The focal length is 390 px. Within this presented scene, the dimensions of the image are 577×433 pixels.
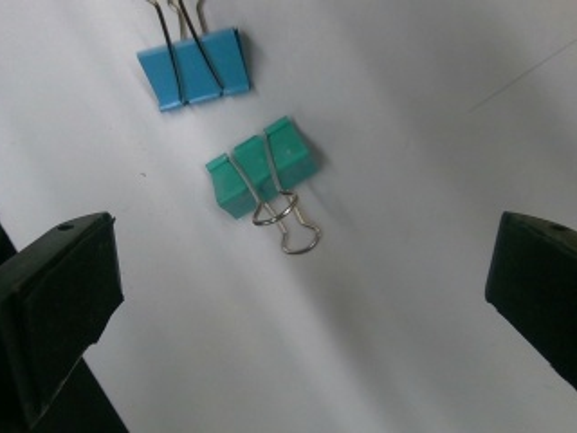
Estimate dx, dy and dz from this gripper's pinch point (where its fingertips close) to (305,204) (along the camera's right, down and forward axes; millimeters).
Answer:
(4, -14, 62)

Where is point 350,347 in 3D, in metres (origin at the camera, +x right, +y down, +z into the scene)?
(0.027, 0.058, 0.175)

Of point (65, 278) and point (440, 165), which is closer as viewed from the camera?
point (65, 278)

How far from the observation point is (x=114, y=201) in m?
0.181

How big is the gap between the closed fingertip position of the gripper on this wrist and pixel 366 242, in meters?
0.067

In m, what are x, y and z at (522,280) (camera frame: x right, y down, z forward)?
(0.051, 0.014, 0.087)

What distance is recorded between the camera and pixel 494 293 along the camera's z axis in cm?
9.6

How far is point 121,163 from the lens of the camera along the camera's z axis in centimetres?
18.1

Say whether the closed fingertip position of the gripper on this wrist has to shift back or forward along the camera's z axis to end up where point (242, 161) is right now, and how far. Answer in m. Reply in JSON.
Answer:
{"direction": "forward", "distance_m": 0.053}

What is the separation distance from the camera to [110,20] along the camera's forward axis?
0.587 ft

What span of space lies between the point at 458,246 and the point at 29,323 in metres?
0.157

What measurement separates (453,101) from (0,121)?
212mm

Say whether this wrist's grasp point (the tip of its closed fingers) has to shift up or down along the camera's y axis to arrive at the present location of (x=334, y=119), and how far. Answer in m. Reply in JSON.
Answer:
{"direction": "up", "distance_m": 0.051}

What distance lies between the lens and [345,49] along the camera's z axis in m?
0.171

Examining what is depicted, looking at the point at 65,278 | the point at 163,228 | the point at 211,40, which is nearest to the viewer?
the point at 65,278

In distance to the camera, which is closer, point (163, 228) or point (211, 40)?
point (211, 40)

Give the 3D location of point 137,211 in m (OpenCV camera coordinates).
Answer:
(-0.071, -0.002, 0.181)

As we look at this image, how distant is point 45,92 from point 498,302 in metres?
0.205

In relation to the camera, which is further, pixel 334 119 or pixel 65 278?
pixel 334 119

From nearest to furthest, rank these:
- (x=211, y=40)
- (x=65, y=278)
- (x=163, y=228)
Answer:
(x=65, y=278) → (x=211, y=40) → (x=163, y=228)

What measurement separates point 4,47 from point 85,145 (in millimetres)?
65

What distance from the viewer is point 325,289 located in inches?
6.88

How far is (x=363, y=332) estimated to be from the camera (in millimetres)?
174

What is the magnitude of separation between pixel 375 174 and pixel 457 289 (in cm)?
6.0

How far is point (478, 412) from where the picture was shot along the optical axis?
171 millimetres

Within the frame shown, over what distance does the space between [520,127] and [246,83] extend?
4.53 inches

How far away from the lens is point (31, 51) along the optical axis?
18.3cm
